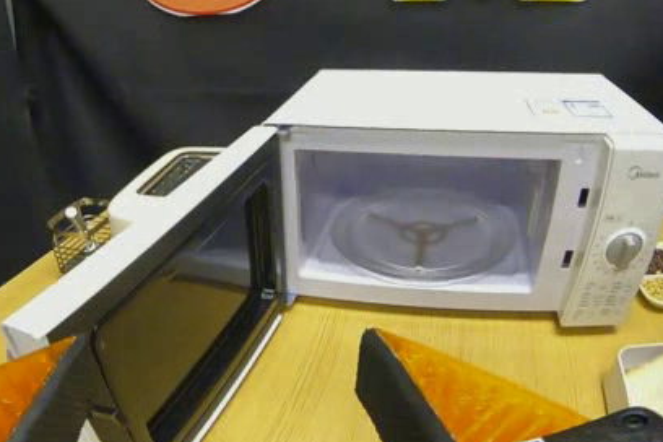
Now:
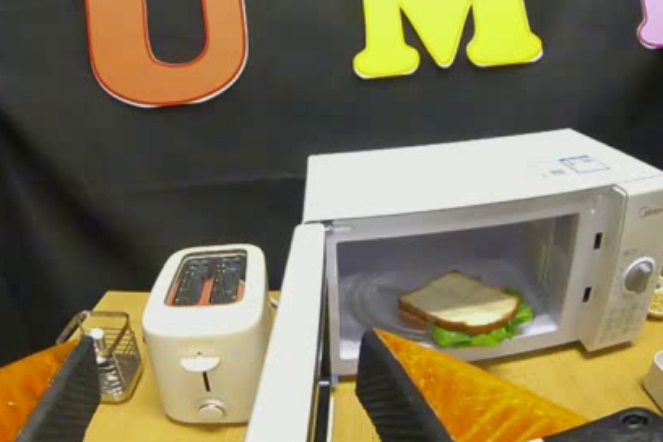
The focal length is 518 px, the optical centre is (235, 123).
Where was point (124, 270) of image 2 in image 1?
hidden
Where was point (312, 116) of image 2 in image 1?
[343, 36]
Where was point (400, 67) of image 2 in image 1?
out of view
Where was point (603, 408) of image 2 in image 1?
[545, 385]
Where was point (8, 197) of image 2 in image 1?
[56, 97]
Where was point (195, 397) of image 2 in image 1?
hidden
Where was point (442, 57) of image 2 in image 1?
out of view
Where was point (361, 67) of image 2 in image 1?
out of view
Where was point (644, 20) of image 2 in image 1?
out of view
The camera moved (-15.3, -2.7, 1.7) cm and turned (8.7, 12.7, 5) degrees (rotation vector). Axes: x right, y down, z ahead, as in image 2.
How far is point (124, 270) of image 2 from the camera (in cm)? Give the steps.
In image 1: hidden, so can't triangulate
Estimated depth: about 90.1 cm
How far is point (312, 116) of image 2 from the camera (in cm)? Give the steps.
In image 1: (343, 36)
Lens distortion: too large to triangulate
Estimated depth: about 85.0 cm
